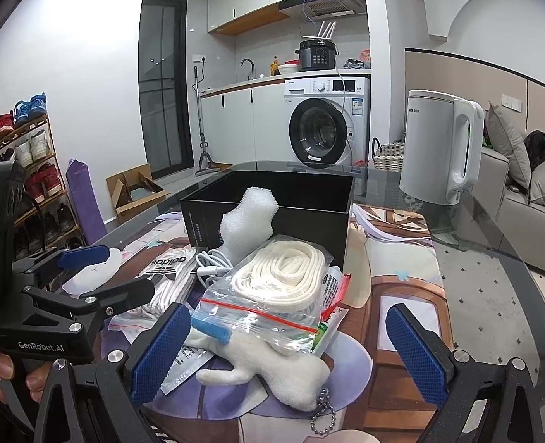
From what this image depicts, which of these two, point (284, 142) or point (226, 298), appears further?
point (284, 142)

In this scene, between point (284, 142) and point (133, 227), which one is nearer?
point (133, 227)

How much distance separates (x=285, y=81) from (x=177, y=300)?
1.723 metres

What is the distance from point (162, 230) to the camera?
1.162ft

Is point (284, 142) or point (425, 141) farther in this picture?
point (284, 142)

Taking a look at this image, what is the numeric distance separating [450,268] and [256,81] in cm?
199.5

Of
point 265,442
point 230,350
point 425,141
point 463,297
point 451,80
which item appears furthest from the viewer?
point 451,80

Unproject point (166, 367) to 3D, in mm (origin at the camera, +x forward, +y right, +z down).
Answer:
(74, -43, 56)

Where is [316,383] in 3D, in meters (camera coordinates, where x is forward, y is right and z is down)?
(0.113, 0.024, 0.094)

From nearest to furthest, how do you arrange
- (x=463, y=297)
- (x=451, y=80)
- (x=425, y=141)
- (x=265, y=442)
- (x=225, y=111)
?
1. (x=265, y=442)
2. (x=463, y=297)
3. (x=425, y=141)
4. (x=451, y=80)
5. (x=225, y=111)

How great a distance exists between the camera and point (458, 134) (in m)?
0.320

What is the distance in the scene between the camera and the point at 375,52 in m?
1.068

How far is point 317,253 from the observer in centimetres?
19.1

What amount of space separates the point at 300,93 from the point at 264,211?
61.97 inches

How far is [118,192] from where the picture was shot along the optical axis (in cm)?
117.9

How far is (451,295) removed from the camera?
184 mm

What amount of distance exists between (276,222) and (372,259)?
122 millimetres

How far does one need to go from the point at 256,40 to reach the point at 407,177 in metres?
2.615

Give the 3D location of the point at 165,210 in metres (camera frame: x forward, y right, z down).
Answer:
(0.441, -0.214, -0.025)

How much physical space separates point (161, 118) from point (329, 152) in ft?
5.709

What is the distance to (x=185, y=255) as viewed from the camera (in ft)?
0.758

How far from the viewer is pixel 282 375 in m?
0.119

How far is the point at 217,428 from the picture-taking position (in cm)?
10.1
